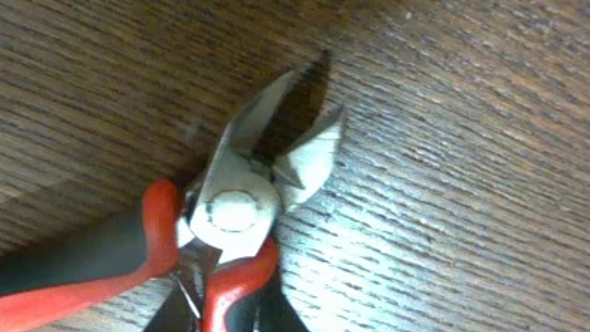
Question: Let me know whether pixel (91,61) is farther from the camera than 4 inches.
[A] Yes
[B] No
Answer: [B]

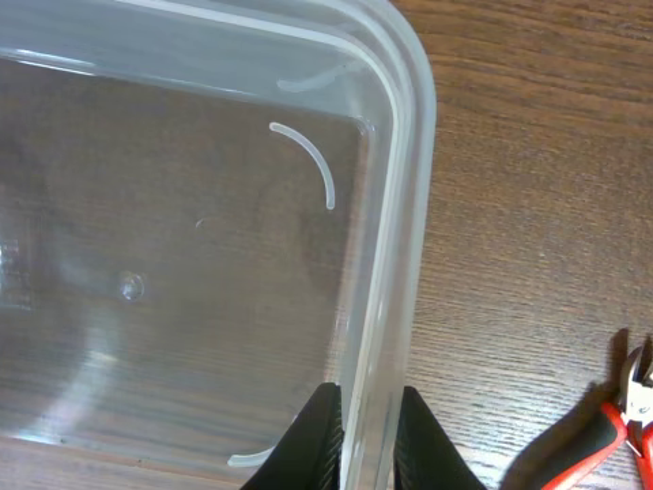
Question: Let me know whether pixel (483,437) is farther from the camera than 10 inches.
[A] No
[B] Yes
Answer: [A]

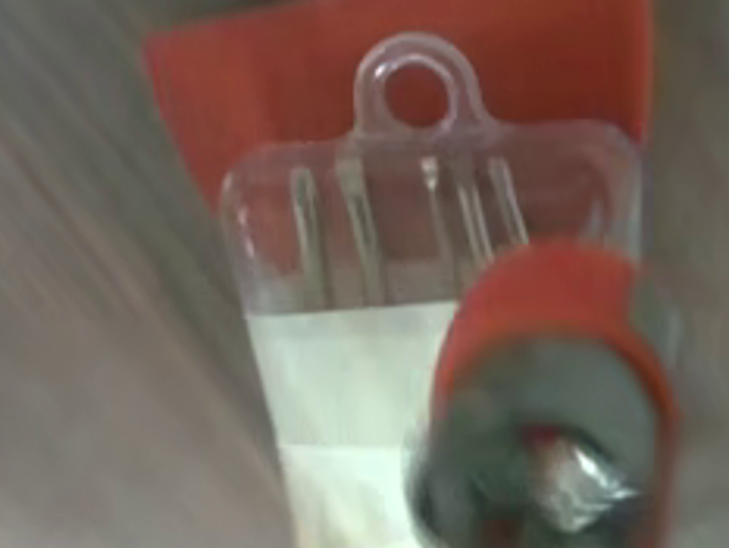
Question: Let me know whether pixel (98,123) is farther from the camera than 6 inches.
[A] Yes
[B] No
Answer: [A]

